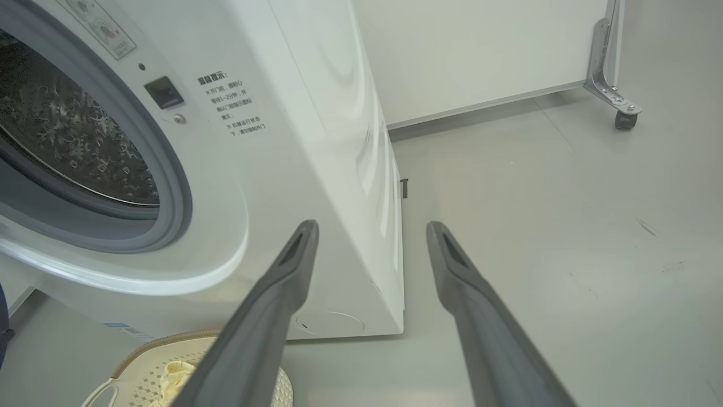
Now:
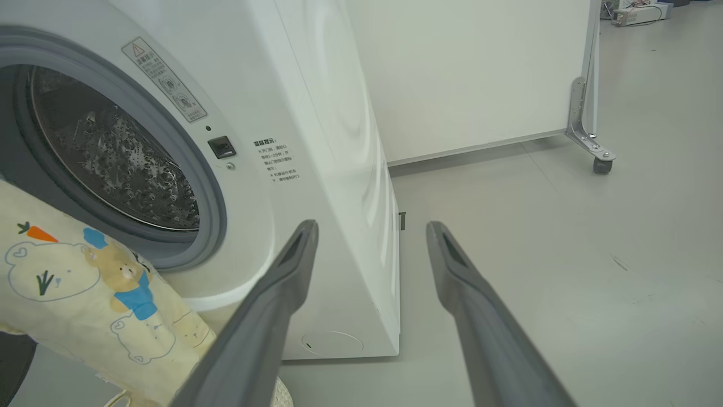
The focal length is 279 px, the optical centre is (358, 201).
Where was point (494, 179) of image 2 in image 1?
[505, 140]
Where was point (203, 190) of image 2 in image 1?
[153, 154]
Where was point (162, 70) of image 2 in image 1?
out of view
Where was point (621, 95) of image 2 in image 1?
[643, 44]
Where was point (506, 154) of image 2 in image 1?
[517, 112]
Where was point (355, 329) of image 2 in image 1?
[353, 309]
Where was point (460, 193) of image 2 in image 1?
[467, 156]
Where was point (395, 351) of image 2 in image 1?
[399, 330]
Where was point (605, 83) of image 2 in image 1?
[625, 31]
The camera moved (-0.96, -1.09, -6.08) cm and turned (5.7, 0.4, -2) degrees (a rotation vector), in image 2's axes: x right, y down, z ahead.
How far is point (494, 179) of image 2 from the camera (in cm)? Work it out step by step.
Match in image 1: (505, 140)
Lens distortion: small
Corrected for the turn = (505, 140) rotated by (-5.7, -0.4, 2) degrees = (502, 174)
Parallax in x = 502 - 494 = 8 px, too small to triangulate
Depth by eye ~ 82.2 cm
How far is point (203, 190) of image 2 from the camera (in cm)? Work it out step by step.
Match in image 1: (153, 154)
Lens distortion: small
Corrected for the turn = (153, 154) rotated by (-5.7, -0.4, 2) degrees = (154, 175)
Parallax in x = 154 - 203 = -49 px
Pixels from centre = 154 - 358 = -204 px
Depth = (focal length * move right - pixels from centre * move ahead) / parallax = (279 * (-0.96) - (-204) * (-6.08)) / (-49) = (-267.84 - 1240.32) / (-49) = -1508.16 / (-49) = 30.8 cm
